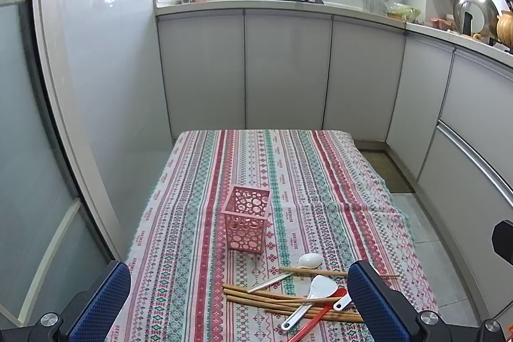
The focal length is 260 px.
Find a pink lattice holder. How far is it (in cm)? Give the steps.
Location: (247, 205)
Edges: (239, 249), (248, 187)
Size in the image = √((248 - 239)² + (249 - 187)²) = 63 px
Physical size ≈ 11.9 cm
Distance = focal length × physical size / size in the image = 260 × 11.9 / 63 = 49.1 cm
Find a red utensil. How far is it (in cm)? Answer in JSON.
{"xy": [311, 324], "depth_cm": 36.0}
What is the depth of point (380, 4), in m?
1.180
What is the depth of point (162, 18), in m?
0.980
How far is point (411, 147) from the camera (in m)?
1.074
